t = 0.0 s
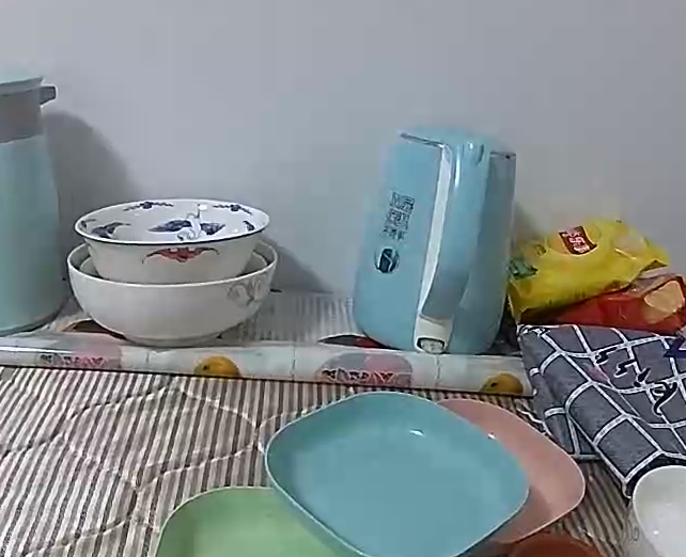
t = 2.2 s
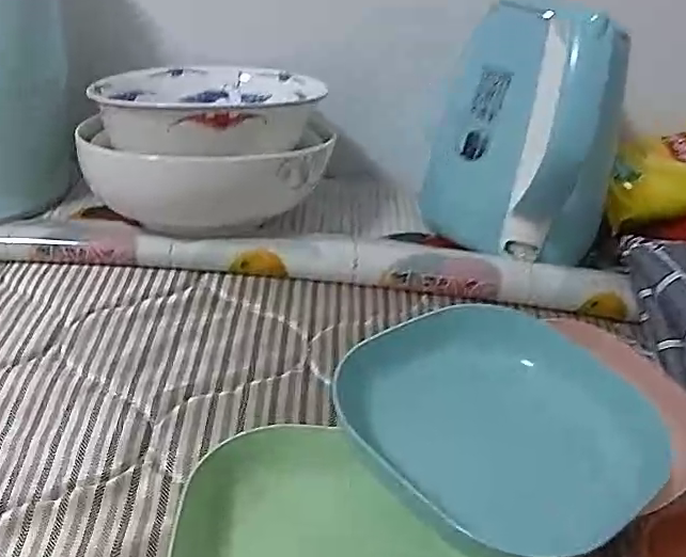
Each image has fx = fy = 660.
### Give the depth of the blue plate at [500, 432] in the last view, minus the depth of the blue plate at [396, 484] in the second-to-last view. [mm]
-95 millimetres

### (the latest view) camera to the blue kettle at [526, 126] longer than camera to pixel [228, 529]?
yes

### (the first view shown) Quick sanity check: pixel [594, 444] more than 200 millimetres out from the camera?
yes

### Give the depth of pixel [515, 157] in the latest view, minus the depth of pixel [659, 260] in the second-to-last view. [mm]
-169 millimetres

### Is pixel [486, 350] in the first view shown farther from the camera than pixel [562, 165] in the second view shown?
yes

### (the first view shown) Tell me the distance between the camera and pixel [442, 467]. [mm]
403 millimetres

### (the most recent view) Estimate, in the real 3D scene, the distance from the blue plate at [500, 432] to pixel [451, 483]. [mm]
41 millimetres

